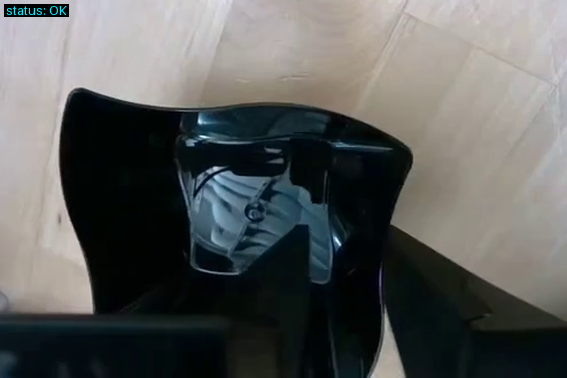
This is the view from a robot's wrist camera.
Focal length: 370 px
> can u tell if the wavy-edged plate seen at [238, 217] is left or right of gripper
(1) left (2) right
(1) left
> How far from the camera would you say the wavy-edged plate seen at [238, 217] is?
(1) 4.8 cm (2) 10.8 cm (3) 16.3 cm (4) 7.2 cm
(2) 10.8 cm
